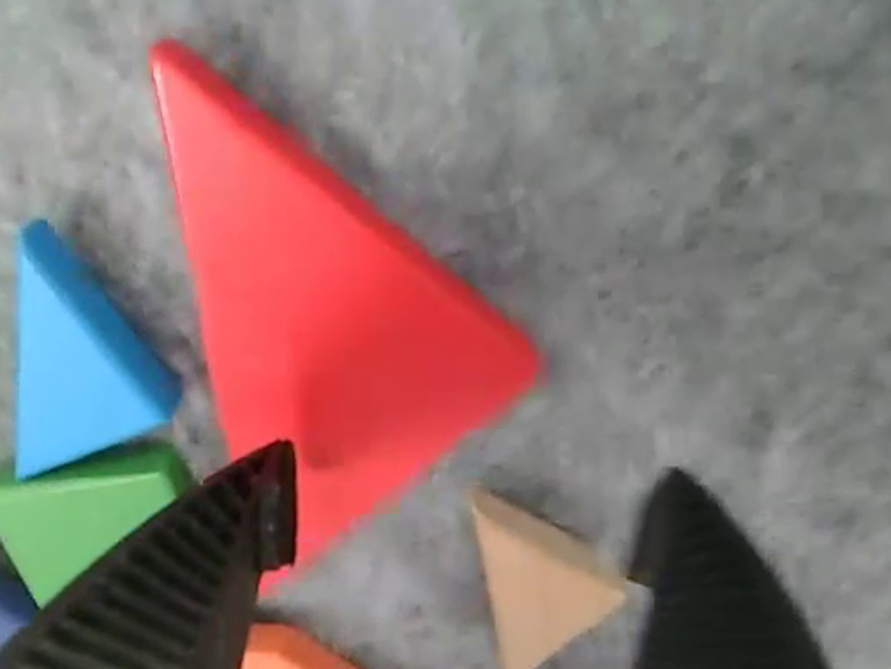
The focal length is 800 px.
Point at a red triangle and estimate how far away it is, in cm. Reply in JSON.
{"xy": [311, 346], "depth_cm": 11.8}
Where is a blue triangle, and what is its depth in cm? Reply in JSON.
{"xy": [71, 364], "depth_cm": 12.0}
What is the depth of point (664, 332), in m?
0.119
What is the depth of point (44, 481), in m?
0.135
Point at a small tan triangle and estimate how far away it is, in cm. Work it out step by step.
Pixel: (542, 595)
Edge pixels: (487, 588), (613, 565)
Span in pixels = √((613 - 487)² + (588 - 565)²) = 128 px
True span ≈ 2.3 cm
Distance = focal length × true span / span in pixels = 800 × 2.3 / 128 = 14.4 cm
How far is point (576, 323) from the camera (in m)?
0.120
